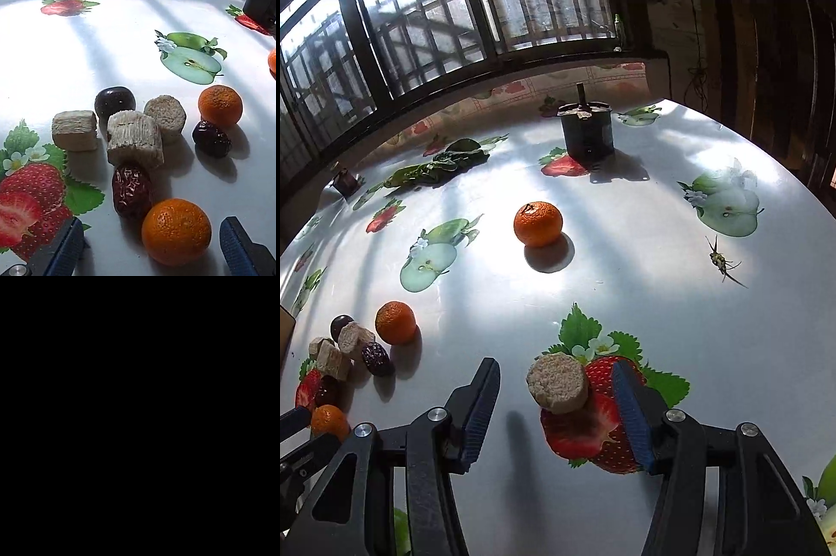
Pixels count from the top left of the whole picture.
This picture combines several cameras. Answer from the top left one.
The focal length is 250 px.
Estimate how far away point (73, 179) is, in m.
0.140
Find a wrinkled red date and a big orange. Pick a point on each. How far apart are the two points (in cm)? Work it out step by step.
Wrinkled red date: at (131, 191), depth ≈ 12.2 cm
Big orange: at (175, 232), depth ≈ 10.6 cm
Difference in the image plane ≈ 2.6 cm
Depth difference = 12.2 - 10.6 = 1.6 cm
Straight-line distance = √(difference in the image plane² + depth difference²) = √(2.6² + 1.6²) = 3.1 cm
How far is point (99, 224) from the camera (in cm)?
12.8
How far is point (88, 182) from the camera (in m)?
0.140
